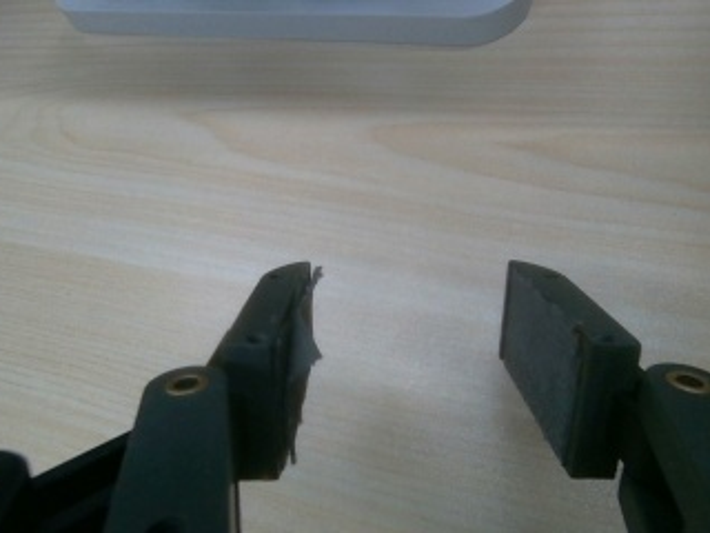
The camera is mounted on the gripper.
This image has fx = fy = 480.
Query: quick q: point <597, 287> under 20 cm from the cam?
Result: yes
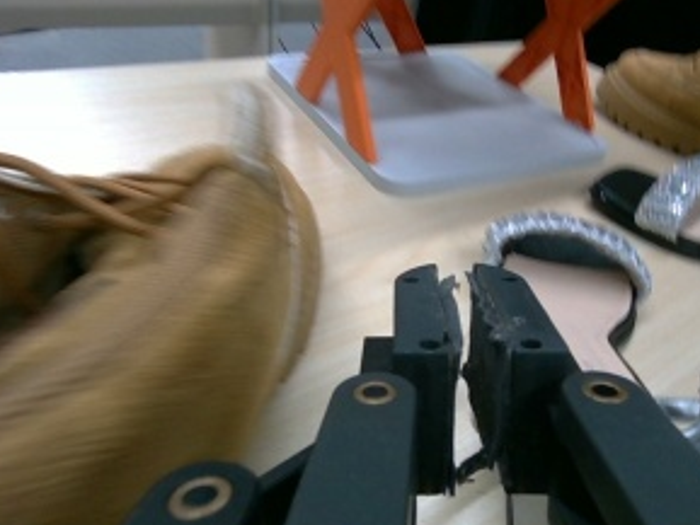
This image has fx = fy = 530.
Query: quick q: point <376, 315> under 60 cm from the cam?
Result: yes
